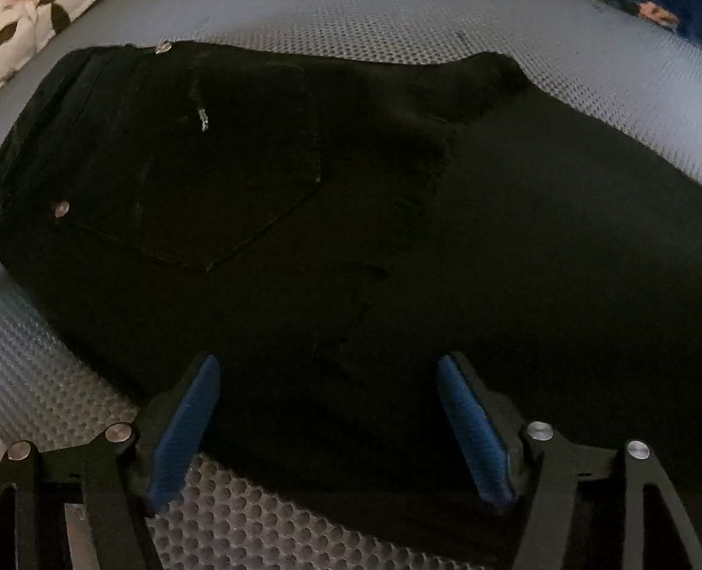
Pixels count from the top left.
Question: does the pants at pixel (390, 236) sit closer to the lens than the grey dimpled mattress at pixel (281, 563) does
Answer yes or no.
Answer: No.

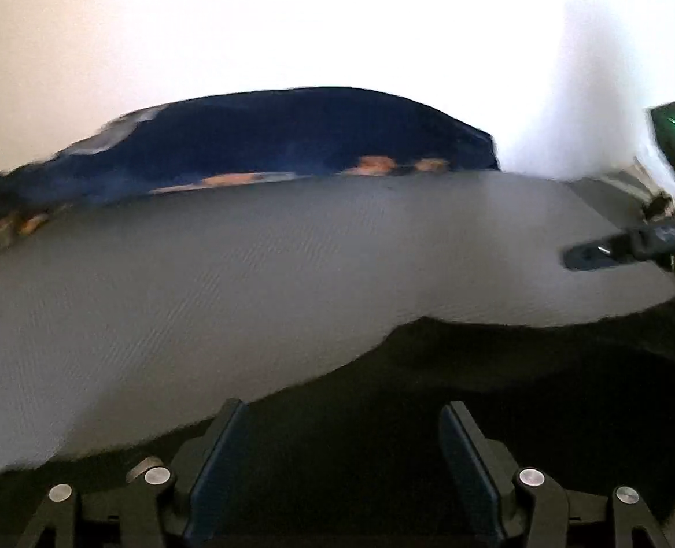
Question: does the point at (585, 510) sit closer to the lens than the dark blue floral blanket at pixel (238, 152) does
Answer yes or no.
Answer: Yes.

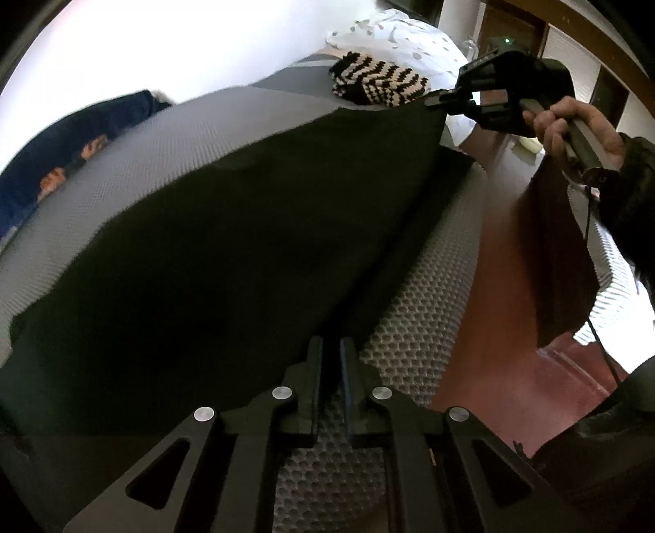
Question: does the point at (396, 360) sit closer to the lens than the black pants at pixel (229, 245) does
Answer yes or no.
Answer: Yes.

